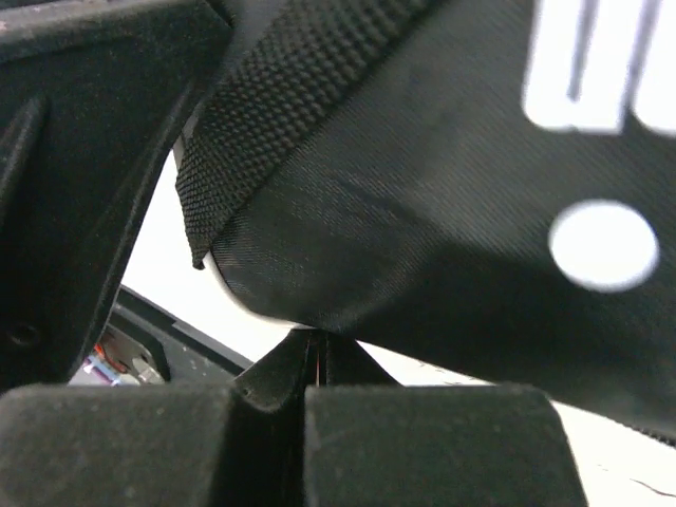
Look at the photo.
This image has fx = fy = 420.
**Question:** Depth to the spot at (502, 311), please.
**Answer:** 8.7 cm

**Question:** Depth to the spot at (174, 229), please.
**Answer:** 17.9 cm

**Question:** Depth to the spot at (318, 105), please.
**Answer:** 8.2 cm

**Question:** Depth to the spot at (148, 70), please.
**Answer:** 7.1 cm

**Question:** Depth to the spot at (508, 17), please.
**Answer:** 6.3 cm

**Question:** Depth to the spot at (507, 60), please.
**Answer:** 6.6 cm

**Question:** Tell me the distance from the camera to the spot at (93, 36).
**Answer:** 6.4 cm

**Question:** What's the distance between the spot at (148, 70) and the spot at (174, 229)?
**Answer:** 11.6 cm

